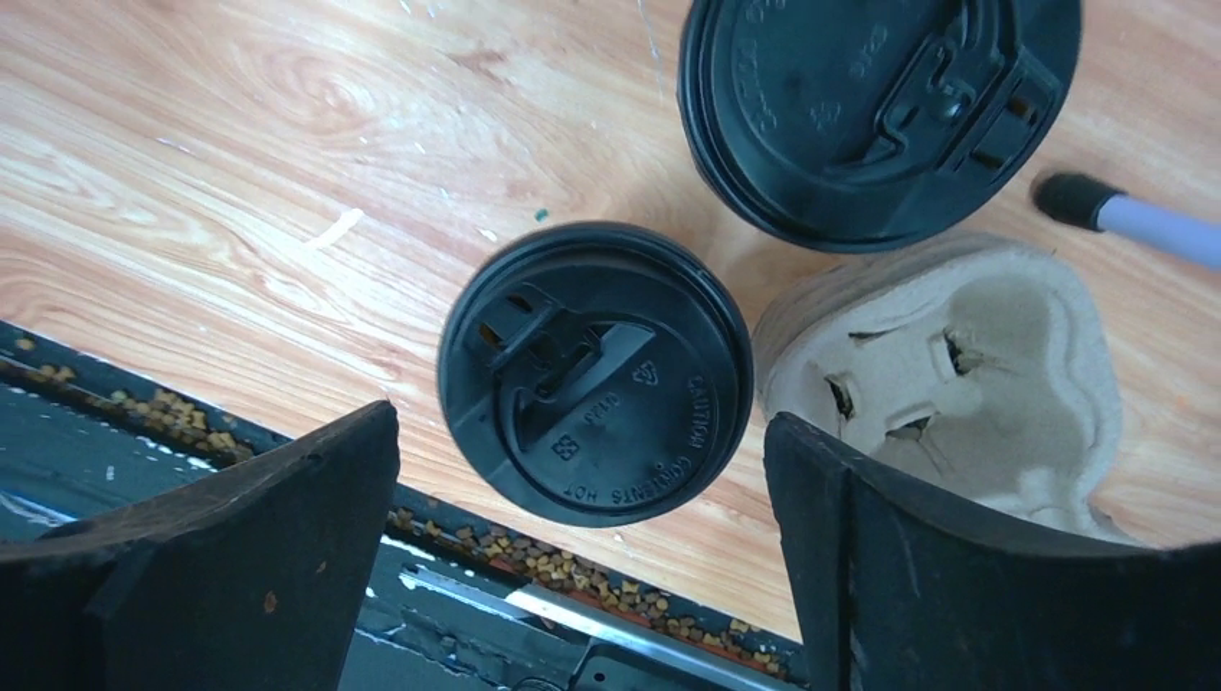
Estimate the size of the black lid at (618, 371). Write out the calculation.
Actual size ≈ 8.3 cm
Edges: (439, 392), (751, 357)
Size in pixels = √((751 − 439)² + (392 − 357)²) = 314 px
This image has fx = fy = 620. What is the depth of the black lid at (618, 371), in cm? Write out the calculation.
Depth = focal length × actual size / size in pixels = 620 × 8.3 / 314 = 16.4 cm
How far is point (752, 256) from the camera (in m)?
0.269
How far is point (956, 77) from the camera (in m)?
0.138
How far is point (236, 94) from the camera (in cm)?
26.2
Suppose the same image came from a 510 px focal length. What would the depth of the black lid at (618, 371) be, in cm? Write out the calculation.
Depth = focal length × actual size / size in pixels = 510 × 8.3 / 314 = 13.5 cm
